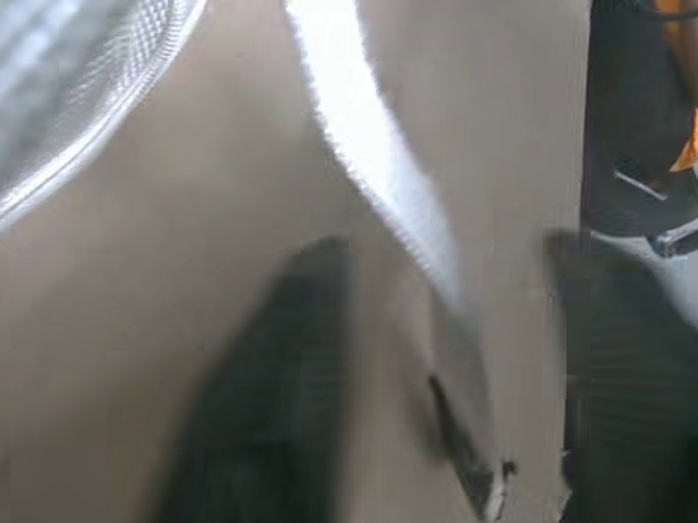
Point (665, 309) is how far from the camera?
0.069 meters
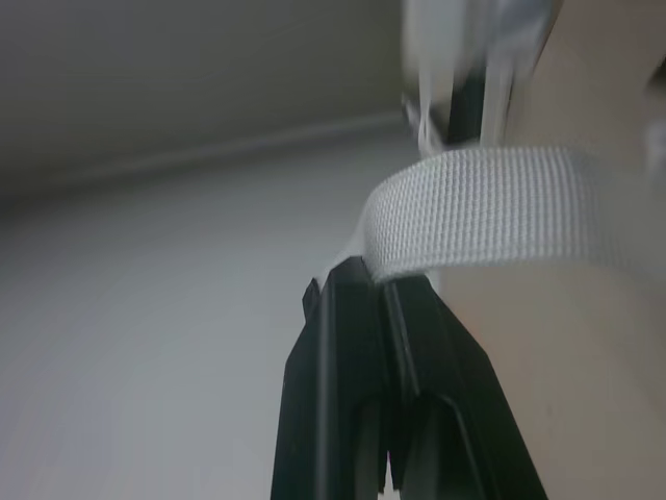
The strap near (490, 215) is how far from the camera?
0.067 meters
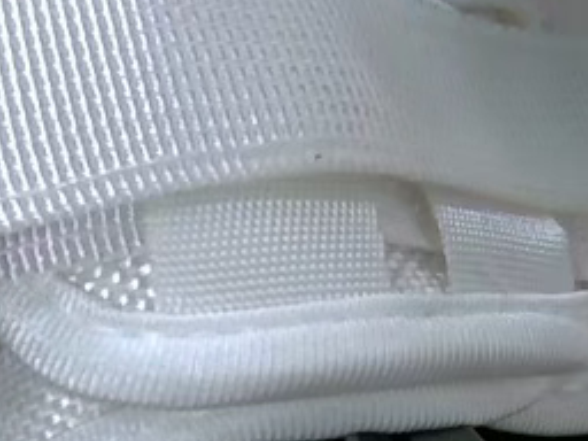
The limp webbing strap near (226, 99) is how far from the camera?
0.078 meters
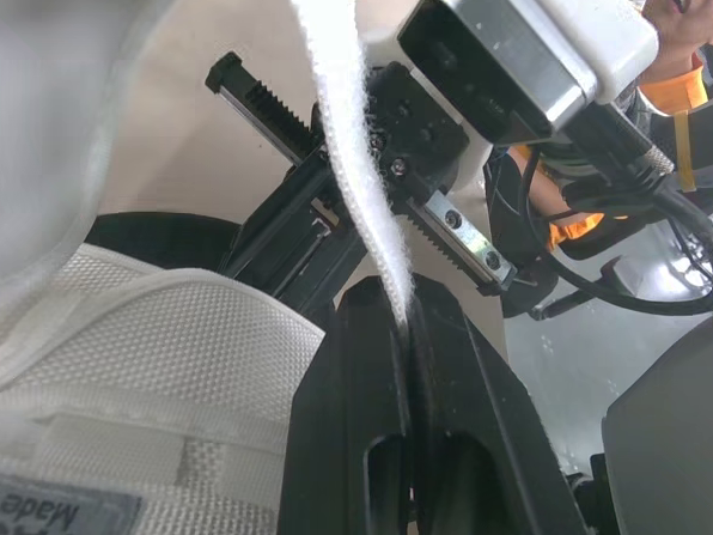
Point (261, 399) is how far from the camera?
0.089 meters
